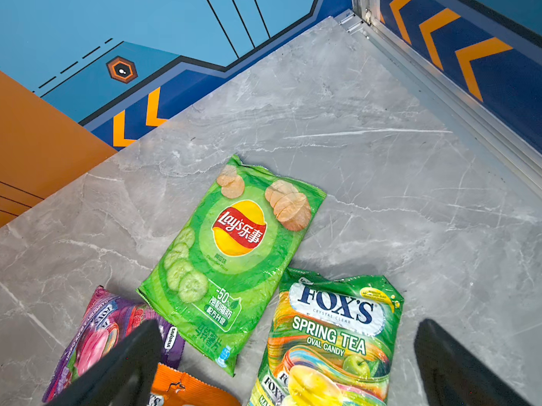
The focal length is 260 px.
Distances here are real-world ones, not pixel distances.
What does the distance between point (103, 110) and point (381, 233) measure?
53.4 centimetres

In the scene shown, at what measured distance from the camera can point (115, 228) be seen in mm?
475

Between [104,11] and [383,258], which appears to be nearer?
[383,258]

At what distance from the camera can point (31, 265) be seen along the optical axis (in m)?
0.519

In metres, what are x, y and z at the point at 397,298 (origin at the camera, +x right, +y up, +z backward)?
(0.130, -0.090, -0.264)

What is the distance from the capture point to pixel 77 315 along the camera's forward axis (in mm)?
433

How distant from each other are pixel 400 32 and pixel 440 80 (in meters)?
0.127

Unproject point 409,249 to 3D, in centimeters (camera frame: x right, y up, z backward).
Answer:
(15.6, -4.8, -28.7)

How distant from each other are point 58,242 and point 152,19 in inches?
16.34

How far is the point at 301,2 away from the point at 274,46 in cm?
8.9

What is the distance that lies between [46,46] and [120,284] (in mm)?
359

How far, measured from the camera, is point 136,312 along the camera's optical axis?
14.41 inches

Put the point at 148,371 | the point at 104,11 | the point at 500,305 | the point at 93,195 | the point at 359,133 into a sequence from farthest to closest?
the point at 93,195, the point at 104,11, the point at 359,133, the point at 500,305, the point at 148,371

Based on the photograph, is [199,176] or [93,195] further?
[93,195]

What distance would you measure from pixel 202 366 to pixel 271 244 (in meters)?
0.157

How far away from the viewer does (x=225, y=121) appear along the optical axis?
0.477 meters

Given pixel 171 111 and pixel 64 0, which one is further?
pixel 171 111

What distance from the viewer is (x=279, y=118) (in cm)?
43.1

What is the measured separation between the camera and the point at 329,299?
0.275 m

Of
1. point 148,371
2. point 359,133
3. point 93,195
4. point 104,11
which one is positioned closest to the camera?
point 148,371

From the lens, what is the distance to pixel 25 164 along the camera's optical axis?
1.769 feet

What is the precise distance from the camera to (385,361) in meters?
0.245

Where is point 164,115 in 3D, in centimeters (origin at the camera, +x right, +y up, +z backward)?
(-22.3, 17.4, -55.4)
